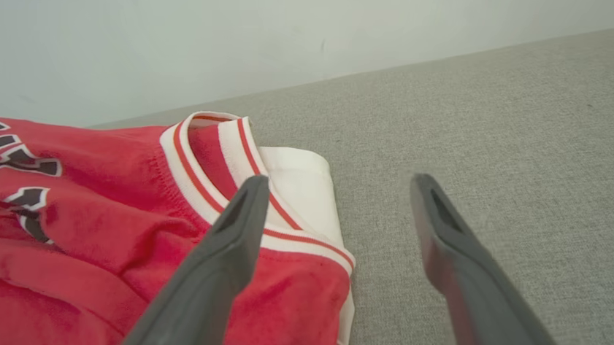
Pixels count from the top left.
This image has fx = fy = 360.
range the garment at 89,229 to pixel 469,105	0.253m.
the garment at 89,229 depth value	0.159m.
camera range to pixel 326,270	0.159m.
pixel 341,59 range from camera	0.539m.
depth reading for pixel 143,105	0.639m.
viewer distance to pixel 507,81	0.284m.
